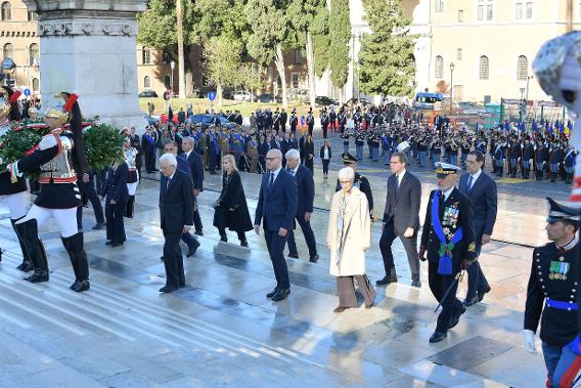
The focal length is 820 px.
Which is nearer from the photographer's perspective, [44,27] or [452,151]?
[44,27]

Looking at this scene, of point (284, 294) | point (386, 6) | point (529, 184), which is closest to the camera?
point (284, 294)

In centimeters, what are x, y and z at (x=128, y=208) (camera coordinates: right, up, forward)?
(-284, -25, 1442)

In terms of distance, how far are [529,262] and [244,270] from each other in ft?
14.1

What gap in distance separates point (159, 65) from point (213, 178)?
56470 mm

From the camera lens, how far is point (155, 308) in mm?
9243

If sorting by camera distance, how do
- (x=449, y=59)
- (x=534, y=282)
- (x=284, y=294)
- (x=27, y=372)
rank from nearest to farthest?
1. (x=534, y=282)
2. (x=27, y=372)
3. (x=284, y=294)
4. (x=449, y=59)

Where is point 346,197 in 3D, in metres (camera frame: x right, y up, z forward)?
(0.62, -0.03, 9.12)

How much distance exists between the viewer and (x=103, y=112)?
19.5 meters

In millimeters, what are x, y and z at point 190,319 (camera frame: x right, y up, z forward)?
(-1069, -1349, 8831)

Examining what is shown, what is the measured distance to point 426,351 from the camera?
25.3ft

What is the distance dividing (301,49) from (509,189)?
41.3 m

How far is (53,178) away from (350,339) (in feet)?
13.1

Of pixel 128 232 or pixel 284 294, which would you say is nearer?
pixel 284 294

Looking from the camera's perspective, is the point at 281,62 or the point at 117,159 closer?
the point at 117,159

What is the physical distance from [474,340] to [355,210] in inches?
76.1

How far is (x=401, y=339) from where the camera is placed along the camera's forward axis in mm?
8089

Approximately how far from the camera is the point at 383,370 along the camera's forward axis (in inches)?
285

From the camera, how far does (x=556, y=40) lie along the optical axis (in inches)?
95.9

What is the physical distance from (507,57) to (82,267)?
184ft

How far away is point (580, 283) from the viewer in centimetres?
237

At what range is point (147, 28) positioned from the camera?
202 ft

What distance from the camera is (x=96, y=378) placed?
6.87 m
